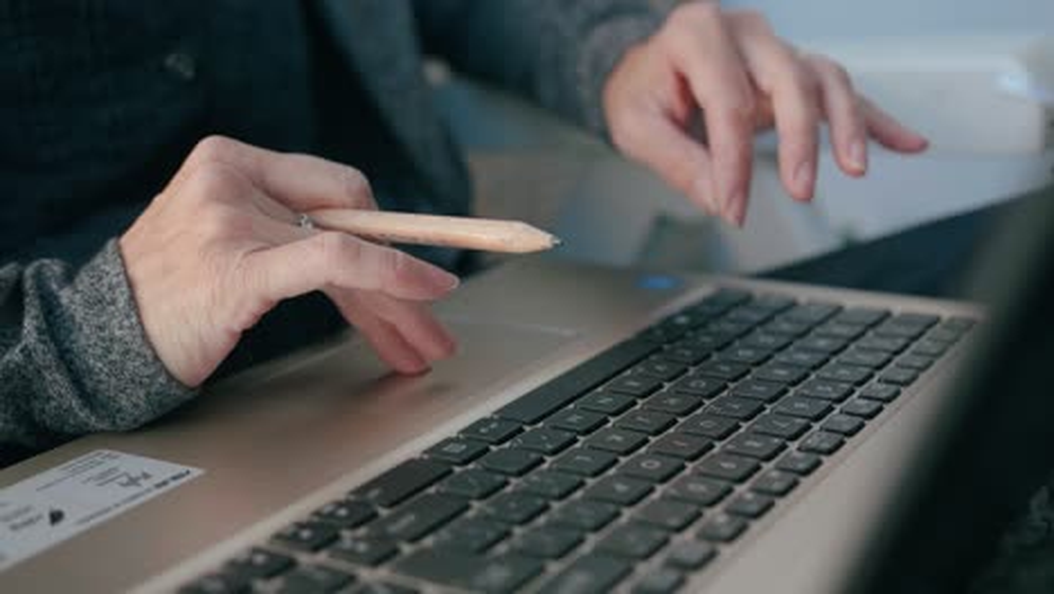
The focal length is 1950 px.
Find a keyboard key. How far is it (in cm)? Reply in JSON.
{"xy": [575, 383], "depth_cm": 80.8}
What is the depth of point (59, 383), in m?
0.789
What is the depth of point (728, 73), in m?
0.953
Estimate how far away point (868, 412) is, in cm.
75.9
